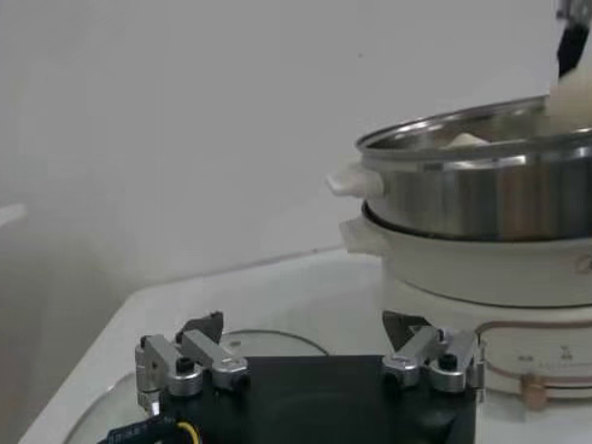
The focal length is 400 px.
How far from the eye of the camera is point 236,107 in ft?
2.185

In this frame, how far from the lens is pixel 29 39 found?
62.0 centimetres

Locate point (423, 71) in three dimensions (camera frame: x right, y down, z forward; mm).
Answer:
(210, -247, 660)

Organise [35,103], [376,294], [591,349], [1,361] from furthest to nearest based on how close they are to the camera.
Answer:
1. [1,361]
2. [35,103]
3. [376,294]
4. [591,349]

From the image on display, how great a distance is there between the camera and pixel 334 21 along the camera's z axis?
0.630 metres

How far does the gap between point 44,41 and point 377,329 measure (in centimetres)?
67.2

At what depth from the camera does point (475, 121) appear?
0.500m

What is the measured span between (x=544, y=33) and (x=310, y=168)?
43.8cm

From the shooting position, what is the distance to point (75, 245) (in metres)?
0.726

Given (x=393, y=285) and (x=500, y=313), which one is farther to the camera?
(x=393, y=285)

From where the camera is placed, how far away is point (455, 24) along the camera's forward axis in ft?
2.101

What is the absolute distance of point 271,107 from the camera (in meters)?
0.668

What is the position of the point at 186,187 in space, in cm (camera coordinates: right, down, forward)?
(-19.6, -6.1, 70.2)

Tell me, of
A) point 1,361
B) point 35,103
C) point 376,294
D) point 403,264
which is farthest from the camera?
point 1,361

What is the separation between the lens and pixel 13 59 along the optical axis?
629 millimetres

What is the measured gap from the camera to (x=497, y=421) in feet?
1.064

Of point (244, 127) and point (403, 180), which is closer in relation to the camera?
point (403, 180)

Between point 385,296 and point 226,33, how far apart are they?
0.477 meters

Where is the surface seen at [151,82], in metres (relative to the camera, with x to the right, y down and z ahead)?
(-0.240, -0.230, 0.648)

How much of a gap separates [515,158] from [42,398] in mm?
979

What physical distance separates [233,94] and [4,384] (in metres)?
0.770

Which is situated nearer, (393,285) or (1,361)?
(393,285)

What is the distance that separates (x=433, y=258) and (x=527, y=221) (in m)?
0.079
